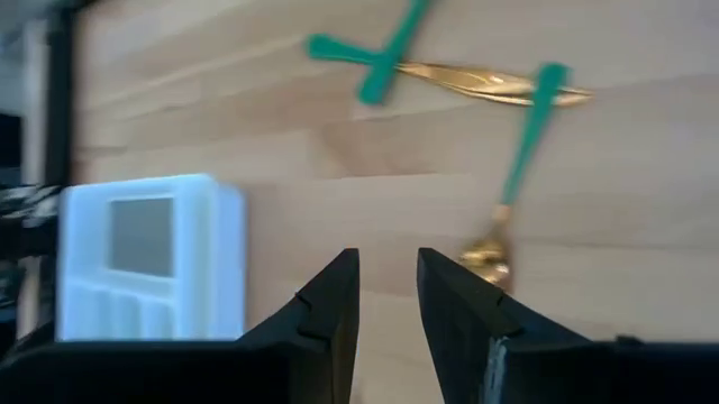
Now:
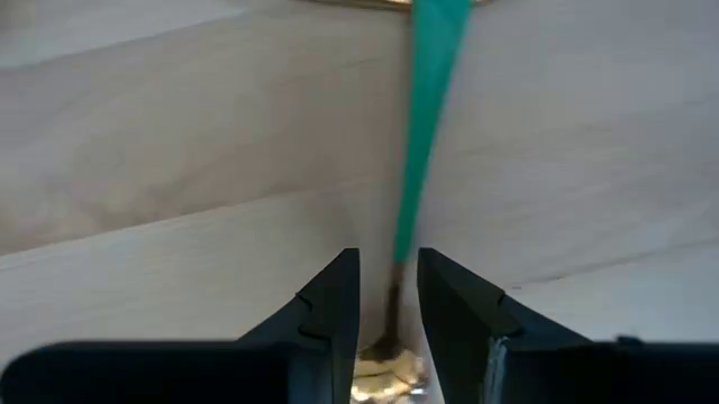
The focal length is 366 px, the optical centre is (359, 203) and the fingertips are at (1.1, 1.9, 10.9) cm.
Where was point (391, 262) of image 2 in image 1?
[500, 204]
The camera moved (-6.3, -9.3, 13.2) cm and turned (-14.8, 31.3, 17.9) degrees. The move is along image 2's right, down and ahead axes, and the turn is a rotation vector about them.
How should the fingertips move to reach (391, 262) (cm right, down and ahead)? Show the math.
In image 1: (500, 204)
Lens distortion: small
Corrected for the turn = (500, 204) rotated by (14.8, -31.3, -17.9) degrees = (275, 97)
Disparity in y = 97 - 262 = -165 px
Pixels from centre = 97 - 203 = -106 px
Depth = (focal length * move down - pixels from centre * move ahead) / disparity = (366 * (-9.3) - (-106) * 13.2) / (-165) = (-3403.8 - (-1399.2)) / (-165) = -2004.6 / (-165) = 12.1 cm
Right of the camera = (x - centre x) * depth / focal length = (391 - 359) * 12.1 / 366 = 1.1 cm
Down from the camera = (y - centre y) * depth / focal length = (262 - 203) * 12.1 / 366 = 2.0 cm
From the fingertips = (right, down, depth) - fingertips = (1.1, 2.0, 12.1) - (1.1, 1.9, 10.9) = (0.0, 0.1, 1.2) cm
Would closing now pinch that exact spot? maybe
